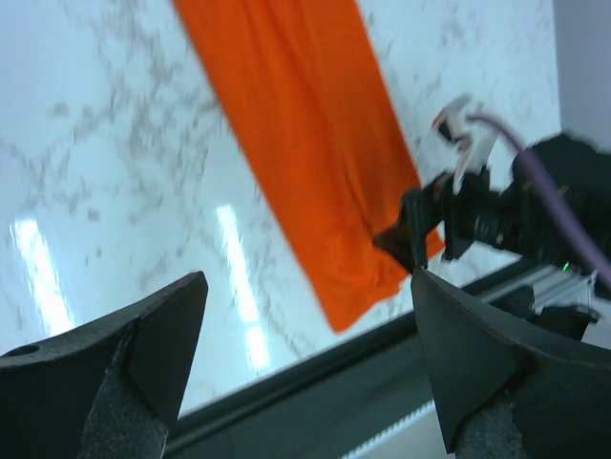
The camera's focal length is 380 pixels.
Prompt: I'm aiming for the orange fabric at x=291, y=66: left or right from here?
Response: Left.

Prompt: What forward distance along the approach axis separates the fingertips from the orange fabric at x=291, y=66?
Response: 31.0 centimetres.

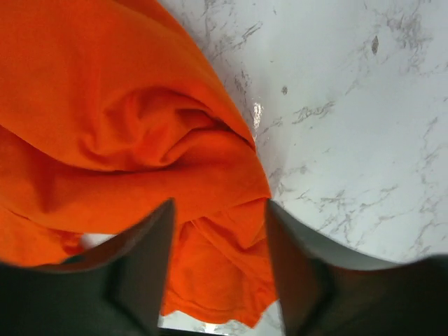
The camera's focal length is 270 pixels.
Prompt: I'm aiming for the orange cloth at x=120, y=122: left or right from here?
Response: Left.

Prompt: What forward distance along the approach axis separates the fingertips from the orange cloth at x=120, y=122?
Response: 8.3 centimetres.

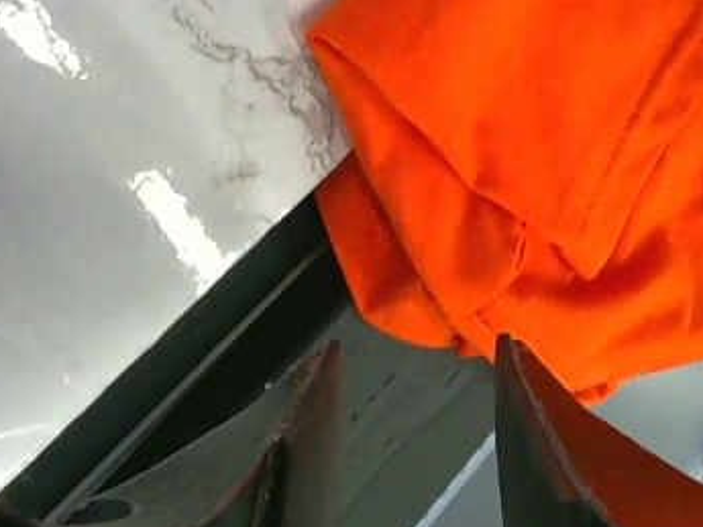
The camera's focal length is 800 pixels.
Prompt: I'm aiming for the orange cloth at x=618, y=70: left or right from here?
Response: Right.

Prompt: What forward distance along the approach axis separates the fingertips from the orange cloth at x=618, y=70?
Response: 9.0 centimetres.

